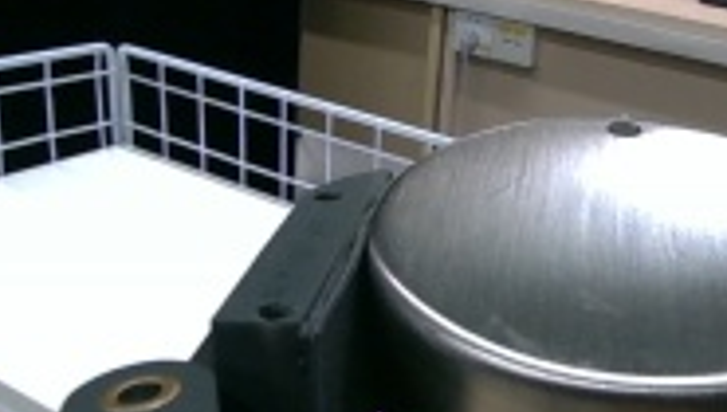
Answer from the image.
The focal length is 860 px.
[request] Could you work out the distance between the point at (x=697, y=115) and the brushed metal lid at pixel (x=618, y=355), in feet?
[reply] 4.9
[request] Which of these is closer to the viewer: the brushed metal lid at pixel (x=618, y=355) or the point at (x=178, y=41)?
[reply] brushed metal lid at pixel (x=618, y=355)
[request] Quick one: depth of the point at (x=536, y=355), in feet?
[reply] 0.2
[request] What distance separates the point at (x=697, y=115) from the camera, in feet?
[reply] 4.7
[request] Now determine: the point at (x=713, y=37) or the point at (x=489, y=29), which is farther from the camera?
[reply] point at (x=489, y=29)
[request] As seen in the photo, which lies farther from the camera: the point at (x=489, y=21) or the point at (x=1, y=33)?
[reply] point at (x=489, y=21)
[request] Next, the distance between the point at (x=1, y=33) and the point at (x=713, y=37). Report lengths in feet.
[reply] 3.4
